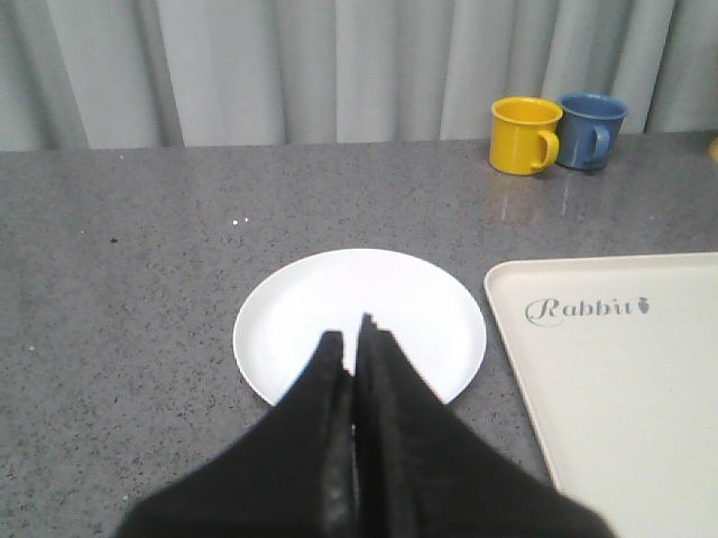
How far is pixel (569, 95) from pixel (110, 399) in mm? 564 mm
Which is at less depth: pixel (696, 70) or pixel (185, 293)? pixel (185, 293)
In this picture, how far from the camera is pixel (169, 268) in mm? 498 mm
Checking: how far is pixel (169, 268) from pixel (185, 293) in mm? 41 mm
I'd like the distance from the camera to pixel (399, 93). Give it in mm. 684 mm
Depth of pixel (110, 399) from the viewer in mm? 379 mm
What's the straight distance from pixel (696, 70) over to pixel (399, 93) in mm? 361 mm
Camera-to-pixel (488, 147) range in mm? 684 mm
